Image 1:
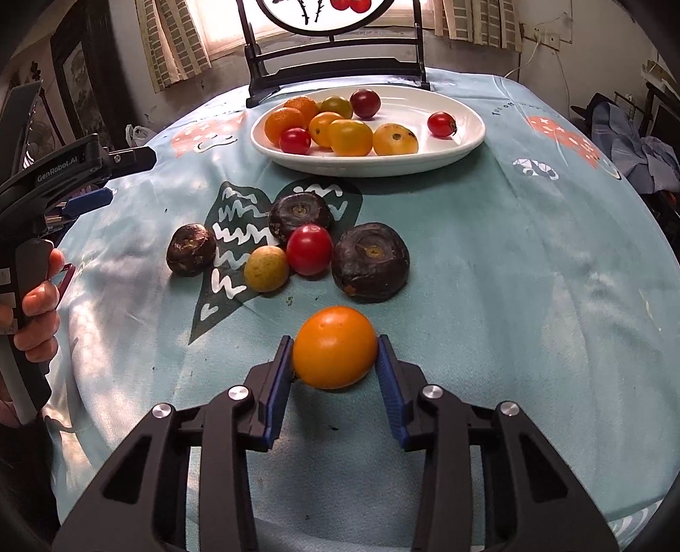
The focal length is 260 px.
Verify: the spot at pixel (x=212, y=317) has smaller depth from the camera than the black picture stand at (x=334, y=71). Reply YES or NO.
YES
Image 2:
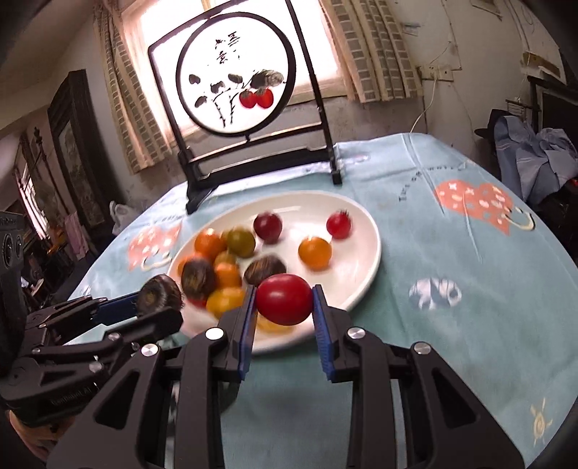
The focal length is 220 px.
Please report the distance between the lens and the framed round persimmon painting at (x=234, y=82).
Roughly 375 mm from the viewpoint.
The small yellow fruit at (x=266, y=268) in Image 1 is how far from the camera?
Maybe 145 mm.
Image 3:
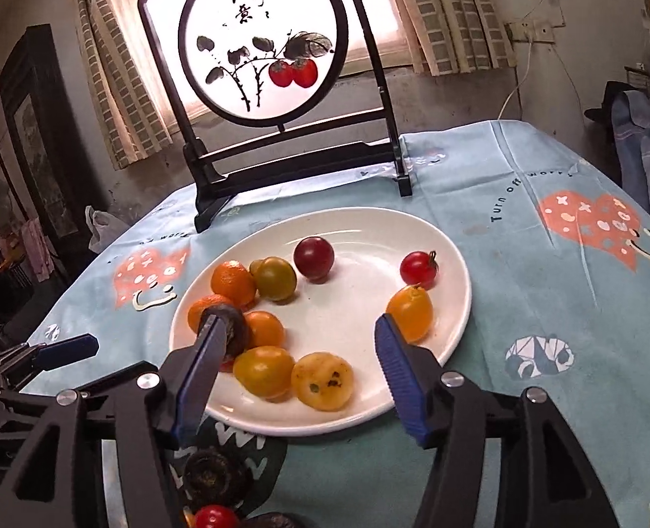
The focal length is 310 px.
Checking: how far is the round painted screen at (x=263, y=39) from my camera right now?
354 mm.
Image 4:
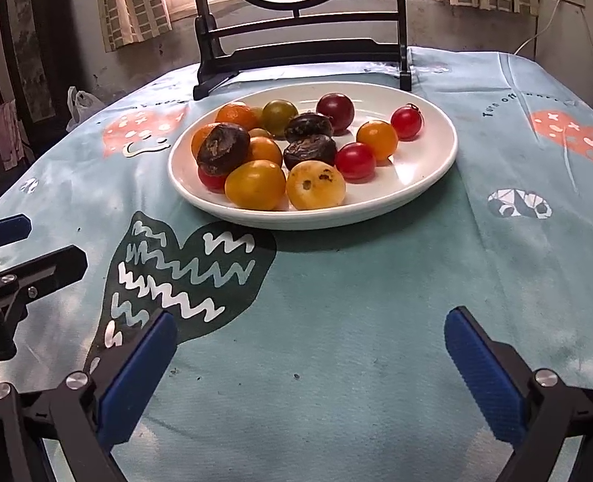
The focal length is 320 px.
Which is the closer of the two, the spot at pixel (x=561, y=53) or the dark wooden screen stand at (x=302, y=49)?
The dark wooden screen stand at (x=302, y=49) is closest.
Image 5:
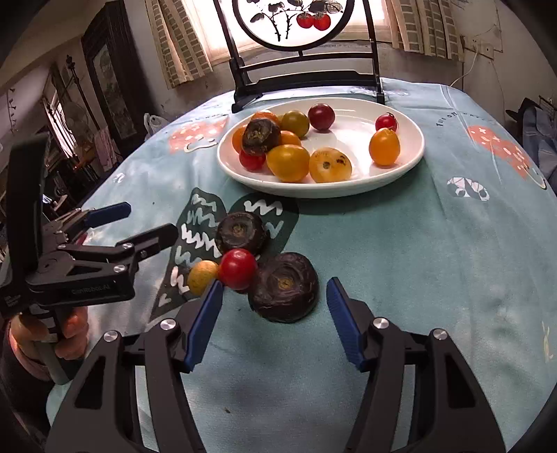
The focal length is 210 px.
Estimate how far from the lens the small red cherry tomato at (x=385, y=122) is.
Roughly 224 mm.
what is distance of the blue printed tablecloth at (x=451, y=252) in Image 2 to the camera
The blue printed tablecloth at (x=451, y=252) in Image 2 sits about 182 mm away.
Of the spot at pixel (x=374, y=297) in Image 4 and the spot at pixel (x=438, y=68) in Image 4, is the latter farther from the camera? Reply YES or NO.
YES
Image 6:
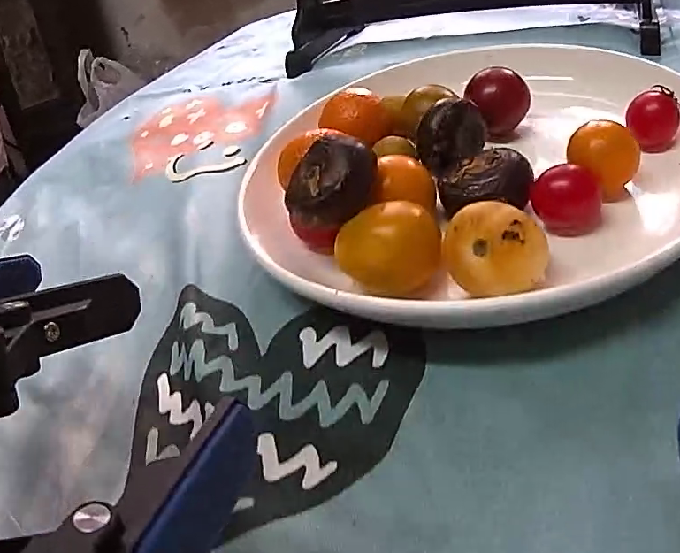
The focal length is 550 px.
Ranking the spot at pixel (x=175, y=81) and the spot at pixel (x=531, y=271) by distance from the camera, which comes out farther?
The spot at pixel (x=175, y=81) lies farther out.
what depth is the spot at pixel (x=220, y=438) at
Roughly 102 mm from the viewpoint.
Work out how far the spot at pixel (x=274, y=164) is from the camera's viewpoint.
Roughly 308 mm.
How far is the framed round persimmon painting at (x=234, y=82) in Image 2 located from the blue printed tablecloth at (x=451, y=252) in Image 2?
Just about 478 mm.
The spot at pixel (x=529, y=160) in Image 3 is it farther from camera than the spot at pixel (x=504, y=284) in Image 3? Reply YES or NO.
YES
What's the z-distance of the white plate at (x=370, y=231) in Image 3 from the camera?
Approximately 317 mm.
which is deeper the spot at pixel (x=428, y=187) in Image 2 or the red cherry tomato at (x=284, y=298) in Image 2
I think the spot at pixel (x=428, y=187) in Image 2.
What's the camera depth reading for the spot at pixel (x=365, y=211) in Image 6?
Around 217 mm.
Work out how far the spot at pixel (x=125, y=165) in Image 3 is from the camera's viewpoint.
The depth is 969 mm.
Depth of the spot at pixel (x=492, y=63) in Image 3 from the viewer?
652 mm or so.
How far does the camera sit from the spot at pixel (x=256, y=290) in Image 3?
About 279 mm.
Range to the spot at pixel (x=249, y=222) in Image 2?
340 mm, roughly.
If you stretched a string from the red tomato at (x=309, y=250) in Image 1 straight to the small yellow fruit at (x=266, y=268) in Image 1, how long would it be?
Around 27 mm, point to point.
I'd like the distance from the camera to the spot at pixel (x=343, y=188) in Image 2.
Estimated at 380 mm.
